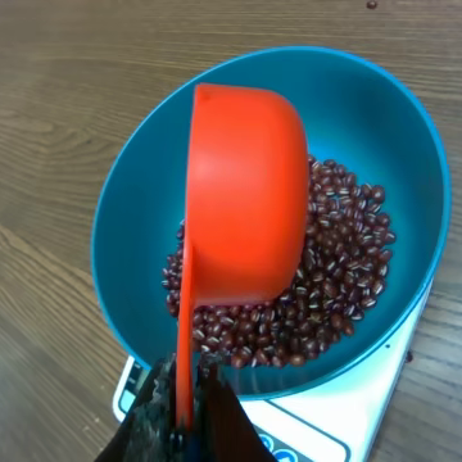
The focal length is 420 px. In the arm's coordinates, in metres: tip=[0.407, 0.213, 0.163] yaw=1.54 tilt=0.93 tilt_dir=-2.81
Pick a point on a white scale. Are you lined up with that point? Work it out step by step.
White scale: pixel (318, 424)
Going straight down, the gripper lands at: (281, 394)
Error right in the image ≈ -0.003 m
Error up in the image ≈ -0.011 m
Image right, in the arm's axes = (cos(yaw), sin(yaw)) = (cos(1.54), sin(1.54)) = (0.031, 1.000)
Image up, in the arm's axes = (-sin(yaw), cos(yaw)) = (-1.000, 0.031)
Move = error right · image right + error up · image up = -0.003 · (0.031, 1.000) + (-0.011) · (-1.000, 0.031) = (0.011, -0.003) m
New position = tip + move = (0.407, 0.213) + (0.011, -0.003) = (0.418, 0.210) m
Distance to move = √(0.011² + (-0.003)²) = 0.011 m
Lined up (within 0.02 m)? 0.011 < 0.02, so yes
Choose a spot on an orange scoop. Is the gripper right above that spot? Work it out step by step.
Orange scoop: pixel (247, 181)
Going straight down, the gripper lands at: (281, 394)
Error right in the image ≈ 0.019 m, after correcting for the viewing angle (in raw pixels, the point is left of the landing spot)
Error up in the image ≈ 0.041 m
Image right, in the arm's axes = (cos(yaw), sin(yaw)) = (cos(1.54), sin(1.54)) = (0.031, 1.000)
Image up, in the arm's axes = (-sin(yaw), cos(yaw)) = (-1.000, 0.031)
Move = error right · image right + error up · image up = 0.019 · (0.031, 1.000) + 0.041 · (-1.000, 0.031) = (-0.040, 0.020) m
New position = tip + move = (0.407, 0.213) + (-0.040, 0.020) = (0.367, 0.233) m
Distance to move = √((-0.040)² + 0.020²) = 0.045 m
Lined up (within 0.02 m)? 0.045 ≥ 0.02, so no
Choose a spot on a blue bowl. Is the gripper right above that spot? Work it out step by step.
Blue bowl: pixel (367, 121)
Going straight down, the gripper lands at: (281, 394)
Error right in the image ≈ 0.047 m
Error up in the image ≈ 0.127 m
Image right, in the arm's axes = (cos(yaw), sin(yaw)) = (cos(1.54), sin(1.54)) = (0.031, 1.000)
Image up, in the arm's axes = (-sin(yaw), cos(yaw)) = (-1.000, 0.031)
Move = error right · image right + error up · image up = 0.047 · (0.031, 1.000) + 0.127 · (-1.000, 0.031) = (-0.126, 0.051) m
New position = tip + move = (0.407, 0.213) + (-0.126, 0.051) = (0.281, 0.264) m
Distance to move = √((-0.126)² + 0.051²) = 0.136 m
Lined up (within 0.02 m)? 0.136 ≥ 0.02, so no
